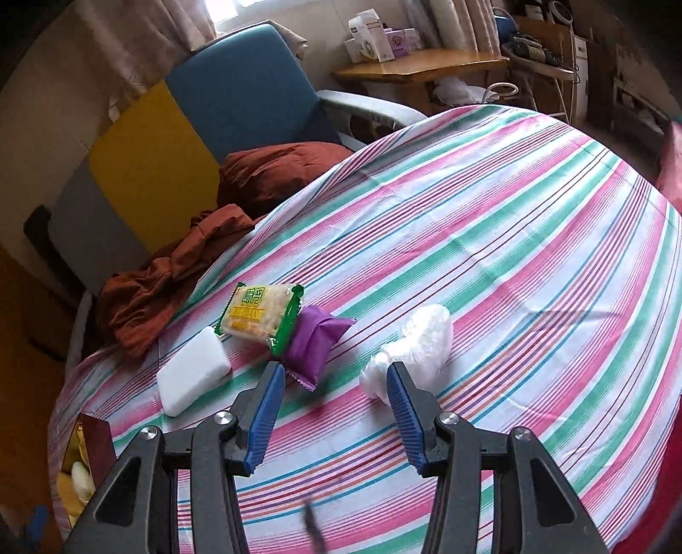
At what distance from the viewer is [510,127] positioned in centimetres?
27.6

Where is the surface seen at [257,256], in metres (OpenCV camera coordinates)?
(-0.092, -0.048, 0.298)

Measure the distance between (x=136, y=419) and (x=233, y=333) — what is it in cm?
20.4

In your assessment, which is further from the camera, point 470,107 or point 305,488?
point 470,107

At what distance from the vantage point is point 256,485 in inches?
6.41

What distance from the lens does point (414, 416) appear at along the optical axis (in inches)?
2.99

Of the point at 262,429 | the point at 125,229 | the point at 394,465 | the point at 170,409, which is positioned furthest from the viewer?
the point at 125,229

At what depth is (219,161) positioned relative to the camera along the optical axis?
0.654 meters

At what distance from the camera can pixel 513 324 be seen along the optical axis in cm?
16.2

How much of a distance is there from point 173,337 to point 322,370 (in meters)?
0.212

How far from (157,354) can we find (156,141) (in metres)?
0.673

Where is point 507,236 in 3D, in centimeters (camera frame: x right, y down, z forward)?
(15.9, -5.6, 19.9)

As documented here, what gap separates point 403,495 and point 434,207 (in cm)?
25.7

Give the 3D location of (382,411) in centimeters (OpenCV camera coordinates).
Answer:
(3.3, 7.9, 16.9)

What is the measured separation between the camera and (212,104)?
54.3cm

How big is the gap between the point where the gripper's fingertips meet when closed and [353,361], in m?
0.070

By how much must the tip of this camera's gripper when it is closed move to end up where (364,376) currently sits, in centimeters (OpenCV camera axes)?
(1.7, 1.2, 2.8)

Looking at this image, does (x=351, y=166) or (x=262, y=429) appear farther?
(x=351, y=166)

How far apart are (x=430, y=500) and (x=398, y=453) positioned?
0.042 metres

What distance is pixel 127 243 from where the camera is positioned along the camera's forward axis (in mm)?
681

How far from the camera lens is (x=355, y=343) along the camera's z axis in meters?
0.204

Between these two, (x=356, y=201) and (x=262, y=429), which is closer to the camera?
(x=262, y=429)

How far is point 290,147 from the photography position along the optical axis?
468mm

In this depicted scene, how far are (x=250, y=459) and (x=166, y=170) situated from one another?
2.786 ft

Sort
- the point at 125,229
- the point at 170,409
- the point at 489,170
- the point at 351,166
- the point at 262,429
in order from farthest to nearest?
1. the point at 125,229
2. the point at 351,166
3. the point at 489,170
4. the point at 170,409
5. the point at 262,429

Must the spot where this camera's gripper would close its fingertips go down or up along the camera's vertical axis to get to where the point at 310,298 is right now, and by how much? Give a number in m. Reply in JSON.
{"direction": "up", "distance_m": 0.035}

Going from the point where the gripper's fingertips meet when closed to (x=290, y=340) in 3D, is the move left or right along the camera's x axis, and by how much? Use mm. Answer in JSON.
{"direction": "left", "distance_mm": 35}
